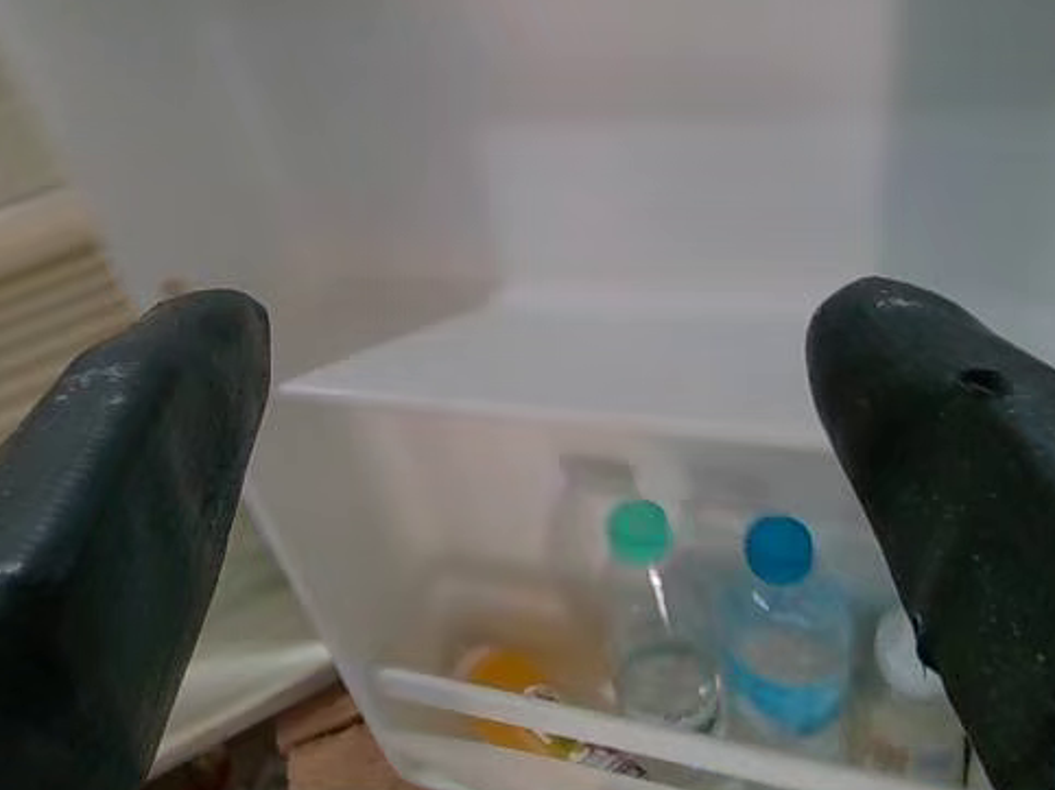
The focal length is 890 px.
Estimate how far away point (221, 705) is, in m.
0.711
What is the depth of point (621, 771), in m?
0.496
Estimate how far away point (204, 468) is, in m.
0.081
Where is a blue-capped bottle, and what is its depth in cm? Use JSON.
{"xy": [787, 618], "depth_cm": 43.3}
